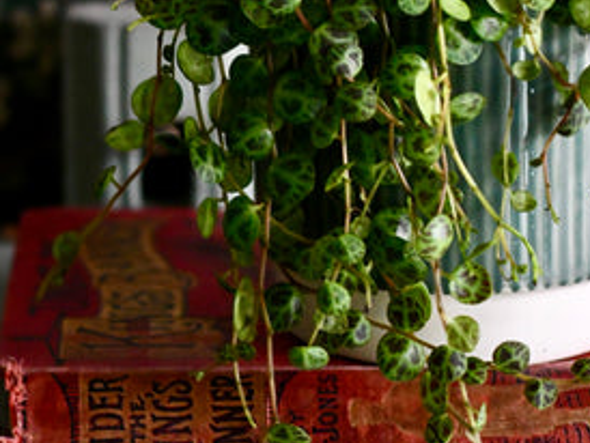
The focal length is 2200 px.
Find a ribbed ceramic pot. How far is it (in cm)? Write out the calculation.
Position in the image: (573, 177)
Endpoints: (552, 358), (573, 26)
Size in pixels = √((573 − 552)² + (358 − 26)²) = 333 px
Real size ≈ 8.6 cm
Distance from the camera = focal length × real size / size in pixels = 2200 × 8.6 / 333 = 56.8 cm
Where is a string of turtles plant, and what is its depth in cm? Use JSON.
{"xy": [386, 35], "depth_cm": 54.3}
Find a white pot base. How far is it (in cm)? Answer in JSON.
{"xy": [541, 317], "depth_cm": 56.8}
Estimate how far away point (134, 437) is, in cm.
56.4
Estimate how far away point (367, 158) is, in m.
0.546
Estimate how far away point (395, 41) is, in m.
0.546
